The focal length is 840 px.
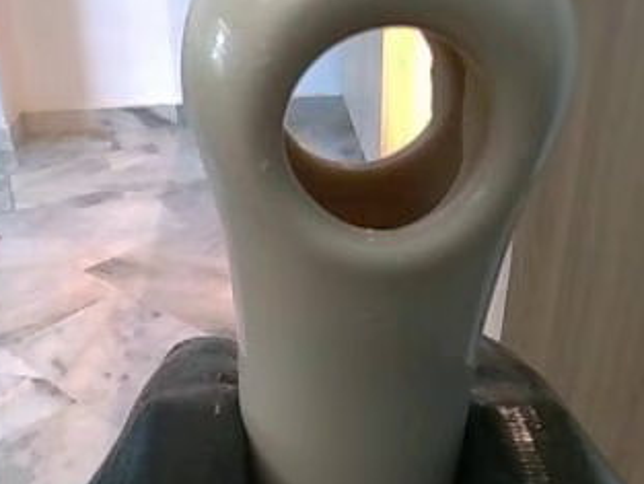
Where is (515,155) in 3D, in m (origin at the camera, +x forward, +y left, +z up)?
(0.063, -0.014, 0.006)

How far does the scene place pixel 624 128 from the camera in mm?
876

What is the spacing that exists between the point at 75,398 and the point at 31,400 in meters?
0.07

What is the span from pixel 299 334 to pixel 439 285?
0.01 m

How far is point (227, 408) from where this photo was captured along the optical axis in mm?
69

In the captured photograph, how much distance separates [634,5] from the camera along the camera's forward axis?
837mm

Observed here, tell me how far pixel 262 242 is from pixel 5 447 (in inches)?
51.15

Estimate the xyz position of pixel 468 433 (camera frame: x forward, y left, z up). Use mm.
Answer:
(75, -13, -17)

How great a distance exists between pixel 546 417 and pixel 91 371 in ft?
4.62

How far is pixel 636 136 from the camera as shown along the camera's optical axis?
879 mm

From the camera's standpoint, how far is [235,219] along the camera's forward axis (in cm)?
6.2

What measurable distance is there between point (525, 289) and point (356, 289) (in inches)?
35.40

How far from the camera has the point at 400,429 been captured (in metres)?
0.07

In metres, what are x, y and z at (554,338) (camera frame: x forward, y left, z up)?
(0.959, -0.265, -0.112)

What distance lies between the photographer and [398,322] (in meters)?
0.06

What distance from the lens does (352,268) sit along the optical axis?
2.39 inches

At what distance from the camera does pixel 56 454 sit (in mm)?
1216

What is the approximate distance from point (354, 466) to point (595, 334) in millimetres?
950
